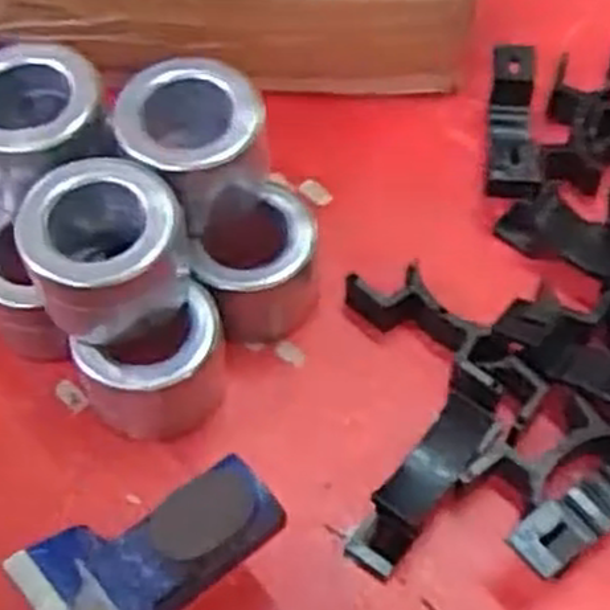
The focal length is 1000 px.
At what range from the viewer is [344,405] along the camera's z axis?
0.516m

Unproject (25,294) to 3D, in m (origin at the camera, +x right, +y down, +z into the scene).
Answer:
(-0.135, -0.005, 0.489)

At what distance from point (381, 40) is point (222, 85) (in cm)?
13.1

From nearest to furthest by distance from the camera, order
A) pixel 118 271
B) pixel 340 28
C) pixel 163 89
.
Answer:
pixel 118 271 → pixel 163 89 → pixel 340 28

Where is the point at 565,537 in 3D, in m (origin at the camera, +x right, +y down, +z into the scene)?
(0.115, 0.103, 0.434)

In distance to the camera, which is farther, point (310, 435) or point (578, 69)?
point (578, 69)

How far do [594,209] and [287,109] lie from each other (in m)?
0.198

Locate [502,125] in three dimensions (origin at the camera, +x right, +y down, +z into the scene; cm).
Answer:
(11.5, -10.4, 59.1)

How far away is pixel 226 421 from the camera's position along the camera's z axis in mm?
506

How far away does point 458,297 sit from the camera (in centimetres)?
54.7

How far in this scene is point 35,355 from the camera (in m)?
0.529

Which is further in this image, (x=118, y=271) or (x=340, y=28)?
(x=340, y=28)

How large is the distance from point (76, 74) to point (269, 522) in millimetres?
239

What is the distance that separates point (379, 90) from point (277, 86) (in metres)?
0.062

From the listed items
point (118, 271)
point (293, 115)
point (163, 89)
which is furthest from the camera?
point (293, 115)

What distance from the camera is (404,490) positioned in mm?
453

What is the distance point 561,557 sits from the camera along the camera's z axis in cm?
42.9

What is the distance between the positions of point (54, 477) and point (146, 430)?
0.049 m

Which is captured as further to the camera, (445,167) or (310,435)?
(445,167)

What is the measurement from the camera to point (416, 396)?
51.7 cm

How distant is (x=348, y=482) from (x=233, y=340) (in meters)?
0.102

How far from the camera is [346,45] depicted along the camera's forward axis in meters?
0.584

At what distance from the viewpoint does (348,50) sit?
23.17 inches
